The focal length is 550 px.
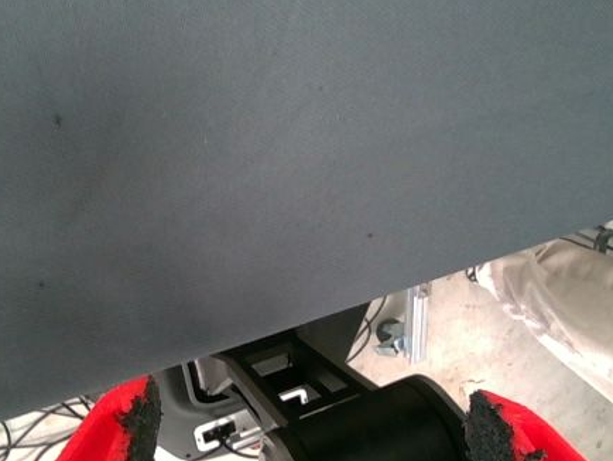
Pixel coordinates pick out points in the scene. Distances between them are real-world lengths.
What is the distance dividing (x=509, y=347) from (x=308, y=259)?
1606 mm

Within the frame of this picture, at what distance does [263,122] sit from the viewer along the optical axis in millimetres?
162

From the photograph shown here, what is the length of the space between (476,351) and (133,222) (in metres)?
1.56

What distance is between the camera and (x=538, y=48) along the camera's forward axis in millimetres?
199

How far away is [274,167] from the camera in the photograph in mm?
169

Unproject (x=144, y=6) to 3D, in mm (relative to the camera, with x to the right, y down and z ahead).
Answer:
(-40, -55, 137)

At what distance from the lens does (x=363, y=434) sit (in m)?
0.48

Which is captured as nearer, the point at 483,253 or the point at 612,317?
the point at 483,253

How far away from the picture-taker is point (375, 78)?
0.17 meters

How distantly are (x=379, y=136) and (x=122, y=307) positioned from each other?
9.7 centimetres

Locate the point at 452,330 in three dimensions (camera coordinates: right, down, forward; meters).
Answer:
(0.392, 0.270, 1.499)

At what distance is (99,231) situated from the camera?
0.15 metres

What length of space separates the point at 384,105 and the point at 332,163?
24mm

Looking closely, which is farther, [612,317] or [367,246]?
[612,317]

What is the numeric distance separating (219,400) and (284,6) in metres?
0.81

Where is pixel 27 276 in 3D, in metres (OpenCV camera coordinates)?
(-0.077, 0.013, 0.146)

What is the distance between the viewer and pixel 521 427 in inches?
3.33

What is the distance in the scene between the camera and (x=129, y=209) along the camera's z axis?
153 millimetres

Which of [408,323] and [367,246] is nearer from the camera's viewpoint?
[367,246]

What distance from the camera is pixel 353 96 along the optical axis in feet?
0.57

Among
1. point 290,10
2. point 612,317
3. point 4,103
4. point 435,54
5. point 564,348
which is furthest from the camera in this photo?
point 564,348

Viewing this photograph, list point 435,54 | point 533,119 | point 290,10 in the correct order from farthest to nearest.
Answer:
point 533,119, point 435,54, point 290,10

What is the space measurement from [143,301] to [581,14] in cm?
17.7
